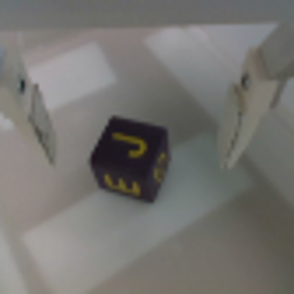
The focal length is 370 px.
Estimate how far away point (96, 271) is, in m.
0.21
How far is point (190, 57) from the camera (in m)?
0.30
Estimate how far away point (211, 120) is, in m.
0.27
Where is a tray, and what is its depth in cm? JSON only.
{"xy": [194, 246], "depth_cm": 21.8}
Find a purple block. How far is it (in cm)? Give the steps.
Pixel: (131, 162)
Endpoints: (120, 190), (140, 123)
Apparent size = sqrt((140 - 120)**2 + (190 - 123)**2) = 70 px
Real size ~ 4.2 cm
Depth = focal length * real size / apparent size = 370 * 4.2 / 70 = 22.2 cm
